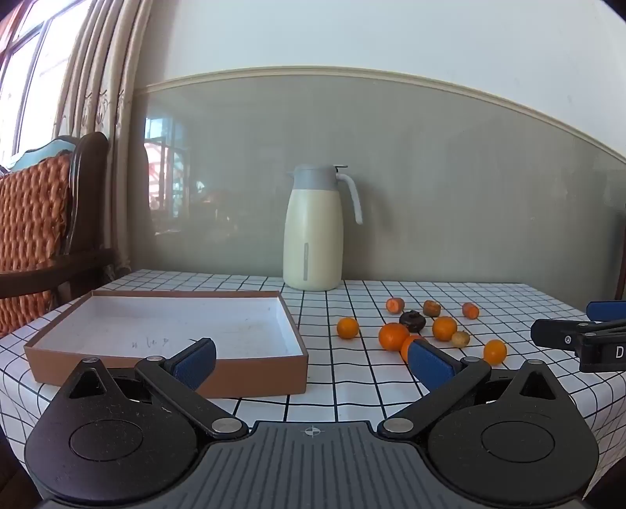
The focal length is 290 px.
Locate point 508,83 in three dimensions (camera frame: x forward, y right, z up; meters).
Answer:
(0.647, 0.637, 0.608)

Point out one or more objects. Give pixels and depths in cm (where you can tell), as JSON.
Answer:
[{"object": "dark fruit", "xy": [412, 321]}, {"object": "shallow brown box", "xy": [274, 364], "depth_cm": 26.7}, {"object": "cream thermos jug", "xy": [313, 235], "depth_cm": 60.6}, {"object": "orange cushion", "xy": [35, 231]}]

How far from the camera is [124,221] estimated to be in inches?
28.35

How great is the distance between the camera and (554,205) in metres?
0.710

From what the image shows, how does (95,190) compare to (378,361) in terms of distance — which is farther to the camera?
(95,190)

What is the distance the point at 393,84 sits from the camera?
66.0 centimetres

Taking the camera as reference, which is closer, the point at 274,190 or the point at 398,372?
the point at 398,372

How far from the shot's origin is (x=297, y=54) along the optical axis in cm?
65.9

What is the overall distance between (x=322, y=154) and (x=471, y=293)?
511mm

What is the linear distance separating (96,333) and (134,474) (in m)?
0.426

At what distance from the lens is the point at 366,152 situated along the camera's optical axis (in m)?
0.704

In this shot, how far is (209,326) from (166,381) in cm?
37.0

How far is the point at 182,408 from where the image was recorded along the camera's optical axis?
64 mm

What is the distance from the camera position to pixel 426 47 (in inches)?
25.11

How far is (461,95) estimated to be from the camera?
65.7 cm

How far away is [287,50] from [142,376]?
875mm

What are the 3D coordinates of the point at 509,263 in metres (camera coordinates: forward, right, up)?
(0.753, 0.603, 0.022)

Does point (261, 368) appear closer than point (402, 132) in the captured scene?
Yes
